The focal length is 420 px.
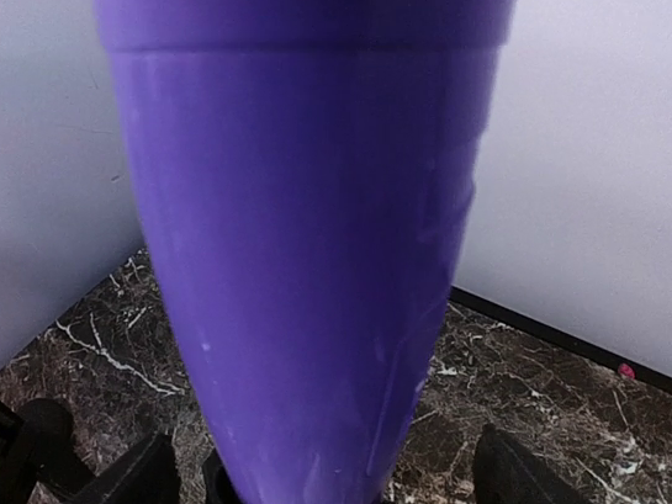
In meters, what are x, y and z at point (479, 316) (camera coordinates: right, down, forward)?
(0.165, 0.074, 0.466)

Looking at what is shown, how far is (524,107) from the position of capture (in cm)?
32.7

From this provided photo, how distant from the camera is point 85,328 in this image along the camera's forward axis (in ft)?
1.771

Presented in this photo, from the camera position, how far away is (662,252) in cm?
30.9

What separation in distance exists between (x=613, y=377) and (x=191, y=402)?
46.4 cm

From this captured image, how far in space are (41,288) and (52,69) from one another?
347 mm

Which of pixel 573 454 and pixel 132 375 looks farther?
pixel 132 375

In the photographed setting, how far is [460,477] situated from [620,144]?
321 millimetres

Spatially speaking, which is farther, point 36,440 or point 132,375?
point 132,375

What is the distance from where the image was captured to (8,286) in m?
0.523

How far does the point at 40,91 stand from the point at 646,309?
0.813 metres

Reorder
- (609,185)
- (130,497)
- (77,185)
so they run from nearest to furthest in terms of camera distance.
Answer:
(130,497), (609,185), (77,185)

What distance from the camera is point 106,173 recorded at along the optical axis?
2.015 ft

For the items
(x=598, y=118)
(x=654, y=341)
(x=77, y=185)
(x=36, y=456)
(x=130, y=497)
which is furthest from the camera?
(x=77, y=185)

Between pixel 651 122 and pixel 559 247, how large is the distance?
0.163 meters

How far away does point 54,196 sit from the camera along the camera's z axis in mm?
552

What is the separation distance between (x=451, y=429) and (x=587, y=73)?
0.338 m

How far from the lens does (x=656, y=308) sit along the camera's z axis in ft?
1.127

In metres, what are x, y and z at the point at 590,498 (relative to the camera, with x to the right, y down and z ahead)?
(0.232, 0.224, 0.292)

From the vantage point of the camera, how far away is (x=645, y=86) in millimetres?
245

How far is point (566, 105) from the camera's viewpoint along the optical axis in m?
0.300

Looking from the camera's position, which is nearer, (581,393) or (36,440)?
(36,440)

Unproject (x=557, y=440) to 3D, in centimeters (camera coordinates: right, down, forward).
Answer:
(21.4, 18.2, 34.2)
